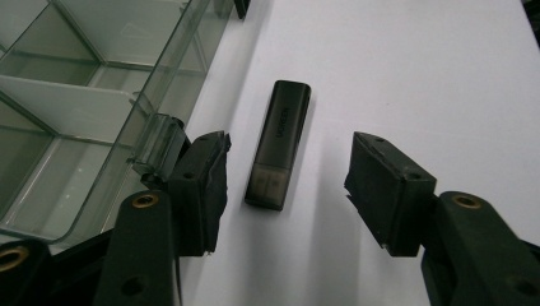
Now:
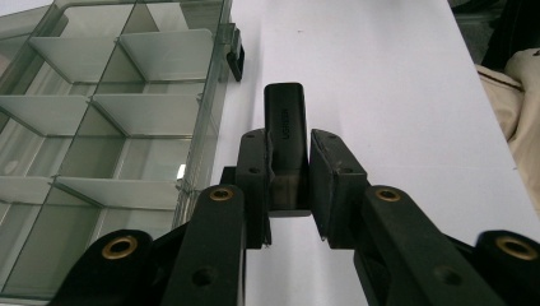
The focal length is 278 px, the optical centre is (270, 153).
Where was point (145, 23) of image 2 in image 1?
out of view
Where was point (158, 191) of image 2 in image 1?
[112, 111]
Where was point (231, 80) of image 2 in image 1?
[233, 17]
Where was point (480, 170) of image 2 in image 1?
[528, 148]
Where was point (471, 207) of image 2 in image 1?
[512, 191]
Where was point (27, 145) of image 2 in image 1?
out of view
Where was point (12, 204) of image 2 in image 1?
out of view
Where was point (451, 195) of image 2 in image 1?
[486, 174]
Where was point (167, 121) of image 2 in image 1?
[147, 44]
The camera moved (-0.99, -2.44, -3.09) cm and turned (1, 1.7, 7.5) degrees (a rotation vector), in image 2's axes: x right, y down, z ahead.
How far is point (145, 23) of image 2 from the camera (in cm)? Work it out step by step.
In image 1: out of view, so can't triangulate
Depth ≈ 20.2 cm
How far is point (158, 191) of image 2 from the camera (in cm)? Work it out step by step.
In image 1: (112, 111)
Lens distortion: small
Corrected for the turn = (112, 111) rotated by (-1, -1.7, -7.5) degrees = (97, 137)
Shift in x = 97 − 158 = -61 px
Pixels from centre = 97 − 270 = -173 px
Depth = (focal length × move right − pixels from centre × move ahead) ÷ shift = (278 × (-0.99) − (-173) × (-3.09)) ÷ (-61) = (-275.22 − 534.57) ÷ (-61) = -809.79 ÷ (-61) = 13.3 cm
